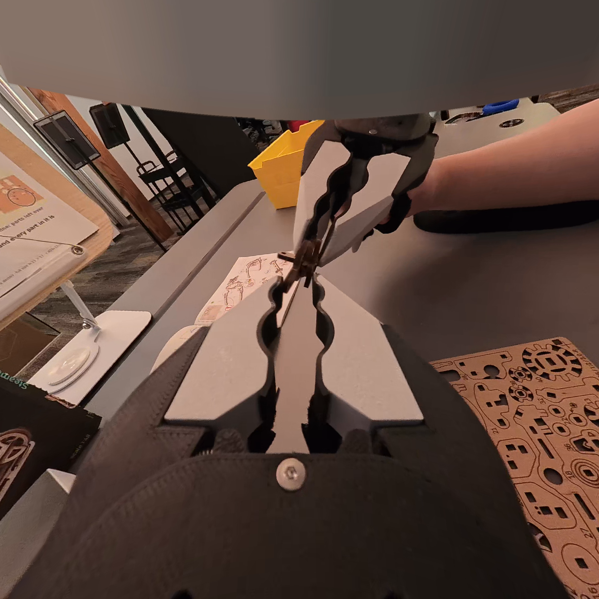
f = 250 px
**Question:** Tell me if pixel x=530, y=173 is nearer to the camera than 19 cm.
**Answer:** No.

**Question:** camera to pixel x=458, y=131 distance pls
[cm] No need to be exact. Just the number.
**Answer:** 52

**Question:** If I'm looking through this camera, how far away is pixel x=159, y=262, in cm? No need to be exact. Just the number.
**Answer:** 57

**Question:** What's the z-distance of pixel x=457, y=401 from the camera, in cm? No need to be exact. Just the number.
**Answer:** 7

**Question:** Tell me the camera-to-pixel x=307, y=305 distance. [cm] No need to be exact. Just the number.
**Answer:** 31

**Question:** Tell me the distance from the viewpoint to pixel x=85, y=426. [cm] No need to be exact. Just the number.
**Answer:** 27

